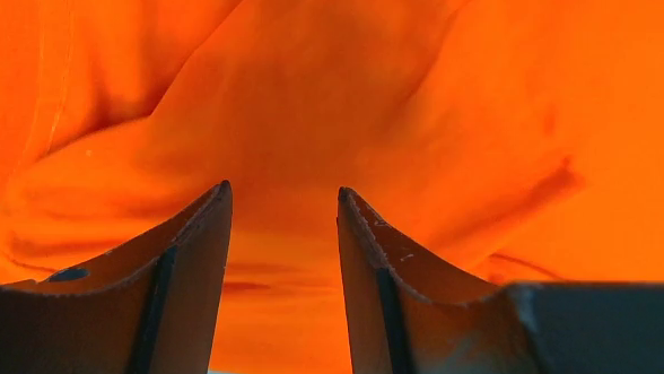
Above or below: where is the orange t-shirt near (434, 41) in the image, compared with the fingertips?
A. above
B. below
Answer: A. above
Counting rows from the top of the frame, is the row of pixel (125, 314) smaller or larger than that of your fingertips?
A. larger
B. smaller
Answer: A. larger
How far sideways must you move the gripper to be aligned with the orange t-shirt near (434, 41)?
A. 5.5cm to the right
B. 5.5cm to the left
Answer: A. 5.5cm to the right
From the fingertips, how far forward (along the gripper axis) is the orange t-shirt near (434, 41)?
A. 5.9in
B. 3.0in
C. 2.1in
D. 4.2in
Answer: C. 2.1in
